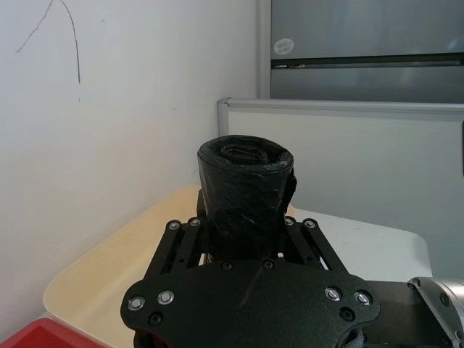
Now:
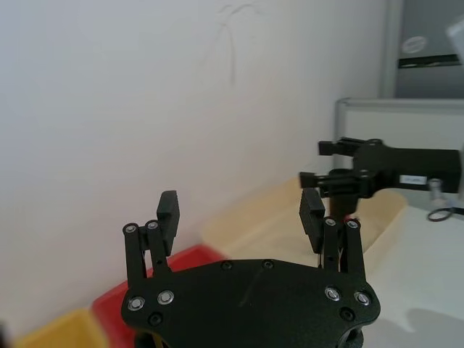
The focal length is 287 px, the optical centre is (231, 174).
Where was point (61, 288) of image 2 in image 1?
out of view
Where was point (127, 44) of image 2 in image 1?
out of view
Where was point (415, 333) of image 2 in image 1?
out of view
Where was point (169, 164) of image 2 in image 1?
out of view
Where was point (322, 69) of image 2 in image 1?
[199, 65]
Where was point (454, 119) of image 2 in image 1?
[324, 119]
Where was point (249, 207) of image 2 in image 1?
[121, 238]
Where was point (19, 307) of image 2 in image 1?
out of view
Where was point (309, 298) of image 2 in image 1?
on the gripper
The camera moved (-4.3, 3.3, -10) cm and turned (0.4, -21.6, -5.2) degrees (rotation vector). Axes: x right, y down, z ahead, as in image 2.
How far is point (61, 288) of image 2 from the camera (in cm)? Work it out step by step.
Match in image 1: out of view, so can't triangulate
Depth by eye ≈ 40.3 cm
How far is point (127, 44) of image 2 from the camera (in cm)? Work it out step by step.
Match in image 1: out of view, so can't triangulate
Depth by eye ≈ 40.9 cm
